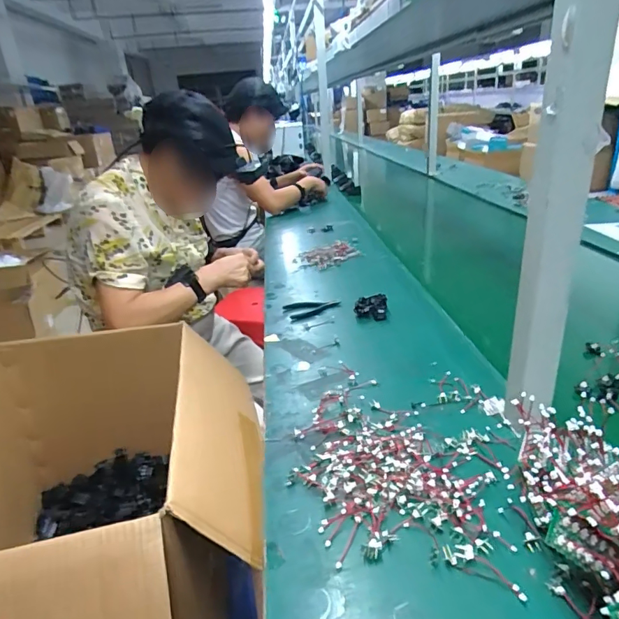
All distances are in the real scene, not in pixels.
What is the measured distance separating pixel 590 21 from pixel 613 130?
1.913 meters

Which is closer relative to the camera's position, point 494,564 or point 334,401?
point 494,564

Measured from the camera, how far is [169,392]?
3.221 feet

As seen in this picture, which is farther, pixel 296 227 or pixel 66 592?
pixel 296 227

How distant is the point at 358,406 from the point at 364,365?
0.388ft

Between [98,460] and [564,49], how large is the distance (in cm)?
108.6

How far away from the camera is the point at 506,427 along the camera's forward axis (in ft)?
1.845

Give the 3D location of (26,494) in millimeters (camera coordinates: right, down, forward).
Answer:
(-621, 406, 1010)

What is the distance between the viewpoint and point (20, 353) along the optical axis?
89.6 cm

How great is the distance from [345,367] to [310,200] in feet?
3.961

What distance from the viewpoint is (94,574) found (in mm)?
434

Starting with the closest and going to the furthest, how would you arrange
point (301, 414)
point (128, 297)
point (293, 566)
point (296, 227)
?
point (293, 566), point (301, 414), point (128, 297), point (296, 227)

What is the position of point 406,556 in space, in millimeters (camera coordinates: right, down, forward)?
(89, 226, 421)

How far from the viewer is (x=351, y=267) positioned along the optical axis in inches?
45.47

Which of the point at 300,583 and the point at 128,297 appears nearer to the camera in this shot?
the point at 300,583

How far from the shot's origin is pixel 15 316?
2.194 m

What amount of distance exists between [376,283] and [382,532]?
65.5cm

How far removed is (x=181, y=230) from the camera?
1.124 m

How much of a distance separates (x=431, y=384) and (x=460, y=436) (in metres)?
0.116

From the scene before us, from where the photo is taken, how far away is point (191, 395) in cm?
80.1

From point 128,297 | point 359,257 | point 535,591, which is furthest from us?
point 359,257

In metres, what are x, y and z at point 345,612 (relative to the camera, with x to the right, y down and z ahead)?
(0.030, 0.253, 0.384)

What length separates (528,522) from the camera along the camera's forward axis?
42.8 centimetres
